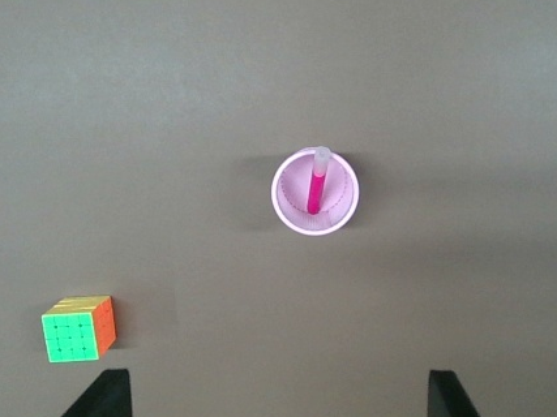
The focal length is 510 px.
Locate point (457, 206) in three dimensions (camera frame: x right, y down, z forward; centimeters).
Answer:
(22.2, -0.3, 61.2)

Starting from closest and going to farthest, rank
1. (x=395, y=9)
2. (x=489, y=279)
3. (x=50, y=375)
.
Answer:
(x=395, y=9)
(x=489, y=279)
(x=50, y=375)

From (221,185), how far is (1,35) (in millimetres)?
308

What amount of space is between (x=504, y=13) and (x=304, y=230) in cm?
34.6

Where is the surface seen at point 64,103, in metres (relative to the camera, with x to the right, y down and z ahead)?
(-0.255, -0.126, 0.620)

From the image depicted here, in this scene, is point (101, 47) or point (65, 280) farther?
point (65, 280)

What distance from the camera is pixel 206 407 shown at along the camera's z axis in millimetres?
677

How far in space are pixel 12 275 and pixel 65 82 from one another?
25.3 centimetres

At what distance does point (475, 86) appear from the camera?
587mm

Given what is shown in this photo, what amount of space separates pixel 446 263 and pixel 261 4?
38.6 cm

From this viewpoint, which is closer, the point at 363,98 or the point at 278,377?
the point at 363,98

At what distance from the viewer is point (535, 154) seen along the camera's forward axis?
59.6 centimetres

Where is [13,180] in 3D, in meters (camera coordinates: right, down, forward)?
(-0.324, -0.034, 0.639)

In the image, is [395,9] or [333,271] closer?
[395,9]

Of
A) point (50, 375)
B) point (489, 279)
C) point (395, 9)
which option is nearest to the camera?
point (395, 9)

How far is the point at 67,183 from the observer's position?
2.087ft

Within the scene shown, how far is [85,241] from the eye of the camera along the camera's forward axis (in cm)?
64.7

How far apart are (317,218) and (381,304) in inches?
5.90

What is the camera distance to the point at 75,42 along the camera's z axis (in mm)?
607

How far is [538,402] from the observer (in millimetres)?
649

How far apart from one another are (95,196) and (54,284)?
12.9 cm

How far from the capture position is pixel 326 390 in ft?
2.176

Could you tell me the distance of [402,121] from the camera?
1.967 feet
